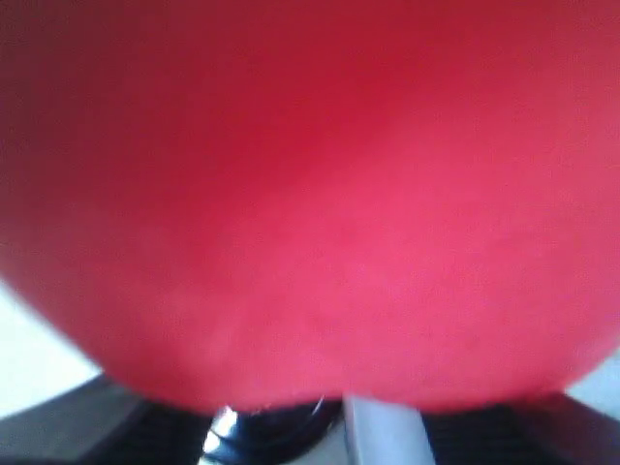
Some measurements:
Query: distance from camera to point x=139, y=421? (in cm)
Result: Point x=139, y=421 sits about 8.5 cm away.
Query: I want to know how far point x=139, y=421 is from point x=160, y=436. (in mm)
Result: Somewhere around 12 mm.
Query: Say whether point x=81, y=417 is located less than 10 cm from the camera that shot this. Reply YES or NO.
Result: YES
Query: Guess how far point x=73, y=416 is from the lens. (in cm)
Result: Around 6.8 cm.
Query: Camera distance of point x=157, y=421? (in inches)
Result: Its depth is about 3.7 in.
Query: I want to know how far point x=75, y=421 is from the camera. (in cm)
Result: Estimated at 6.6 cm.
